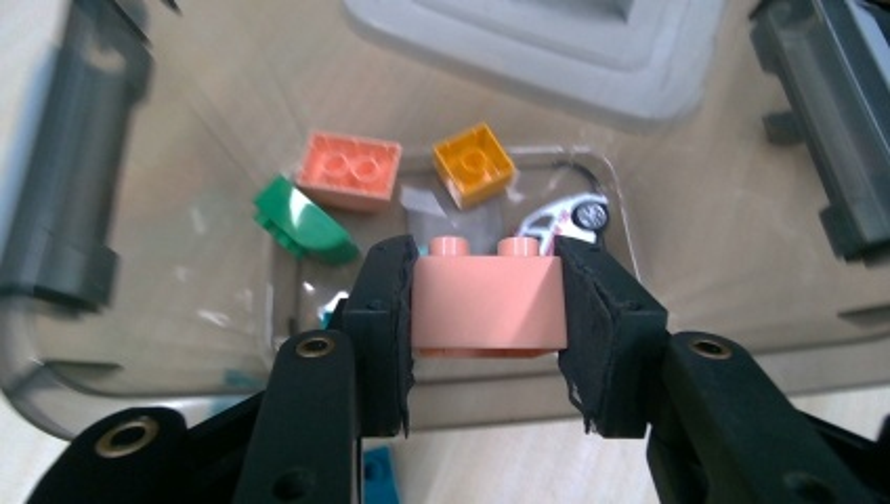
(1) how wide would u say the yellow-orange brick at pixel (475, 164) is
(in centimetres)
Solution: 3.5 centimeters
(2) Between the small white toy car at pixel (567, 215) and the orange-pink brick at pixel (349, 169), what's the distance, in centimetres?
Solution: 11.0 centimeters
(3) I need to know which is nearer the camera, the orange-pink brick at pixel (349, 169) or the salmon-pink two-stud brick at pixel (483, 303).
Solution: the salmon-pink two-stud brick
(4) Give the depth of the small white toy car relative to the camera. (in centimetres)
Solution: 21.0 centimeters
